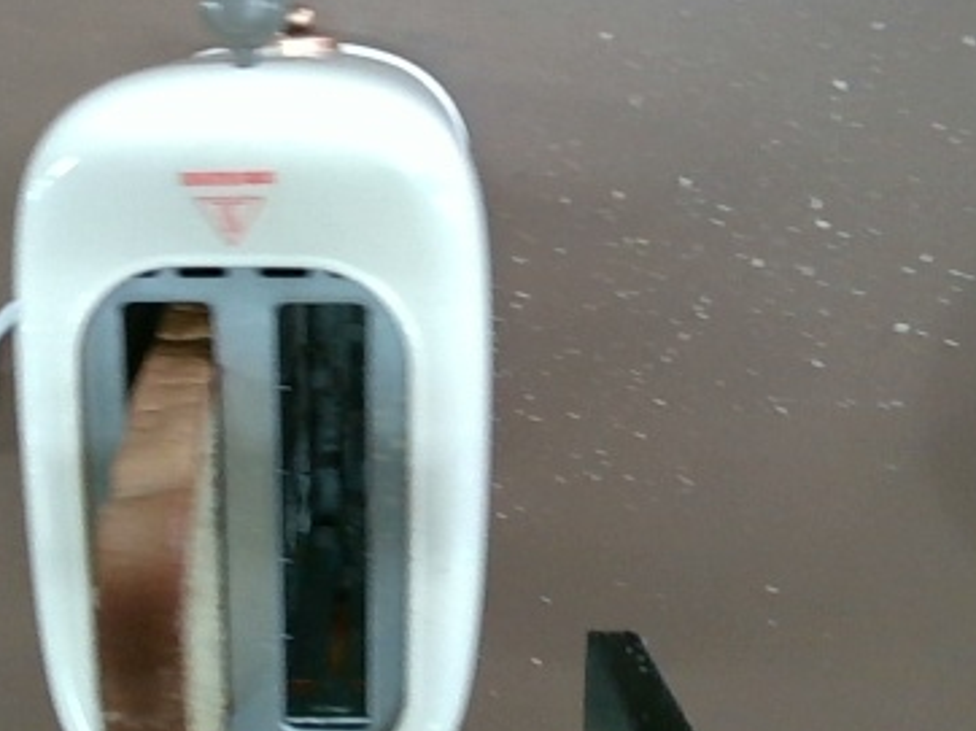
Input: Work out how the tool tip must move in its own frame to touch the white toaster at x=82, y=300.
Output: left 5.9 centimetres, up 4.2 centimetres, forward 11.2 centimetres
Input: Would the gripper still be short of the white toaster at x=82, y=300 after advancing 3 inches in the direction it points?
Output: yes
